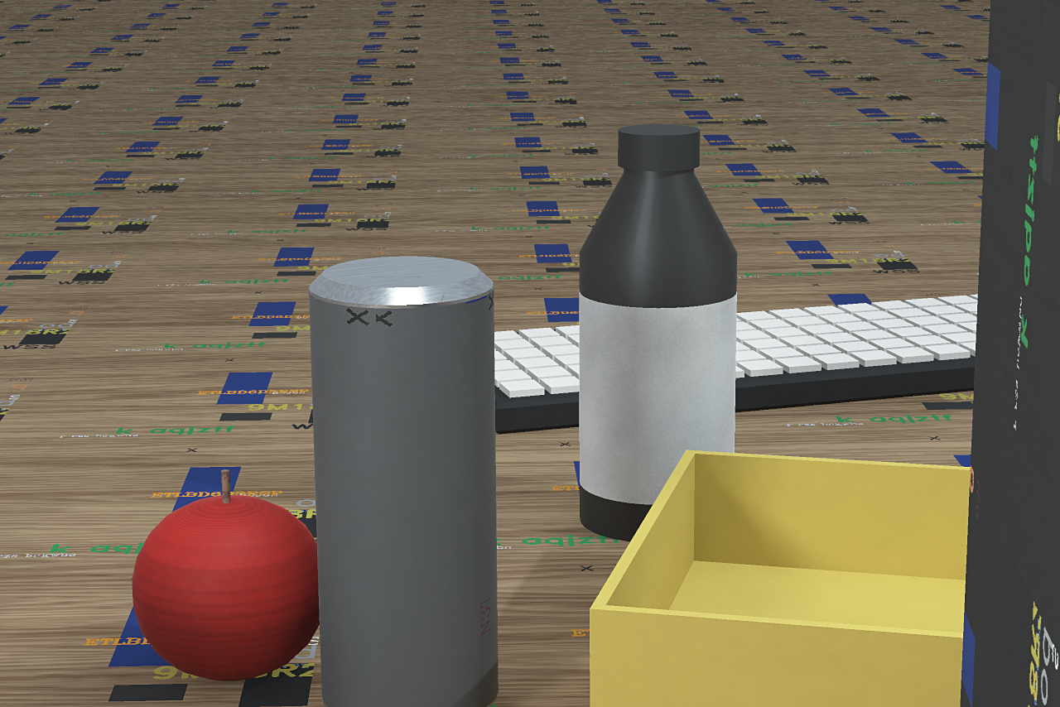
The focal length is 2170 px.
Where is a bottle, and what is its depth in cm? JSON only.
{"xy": [652, 330], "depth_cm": 78.2}
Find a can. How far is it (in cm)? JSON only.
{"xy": [405, 483], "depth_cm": 61.1}
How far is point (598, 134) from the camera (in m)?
1.845
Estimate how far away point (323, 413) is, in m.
0.618
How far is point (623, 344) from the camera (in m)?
0.786
